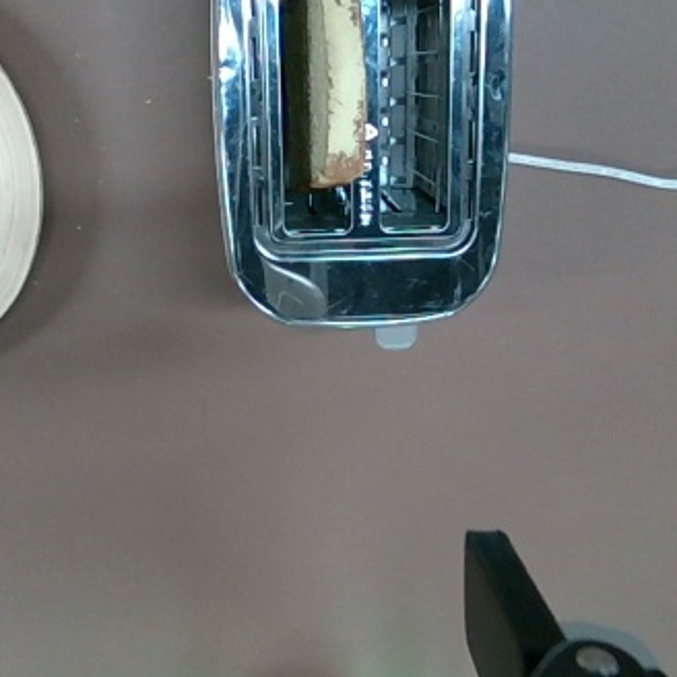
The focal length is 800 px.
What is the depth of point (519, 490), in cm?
66.6
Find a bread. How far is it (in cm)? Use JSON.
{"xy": [335, 77], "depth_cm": 37.2}
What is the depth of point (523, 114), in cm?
59.5
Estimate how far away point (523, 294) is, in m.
0.627
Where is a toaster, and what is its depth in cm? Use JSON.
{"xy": [362, 285], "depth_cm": 43.8}
